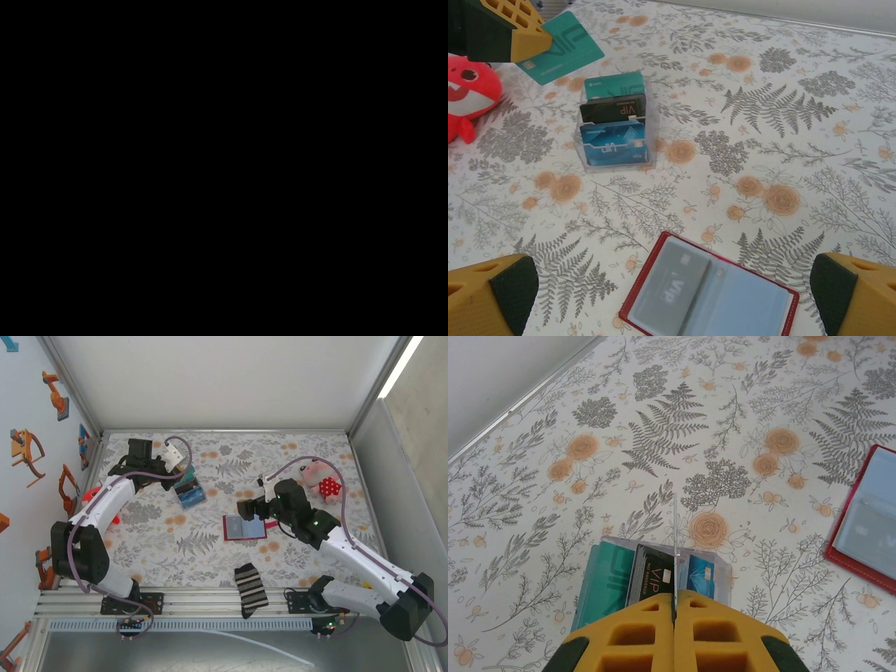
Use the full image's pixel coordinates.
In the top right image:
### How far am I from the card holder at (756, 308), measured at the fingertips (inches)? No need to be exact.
9 in

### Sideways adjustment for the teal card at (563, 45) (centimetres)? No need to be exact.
11 cm left

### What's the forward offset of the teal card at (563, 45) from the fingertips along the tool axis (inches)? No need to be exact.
9 in

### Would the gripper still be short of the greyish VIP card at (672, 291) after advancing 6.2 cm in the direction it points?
yes

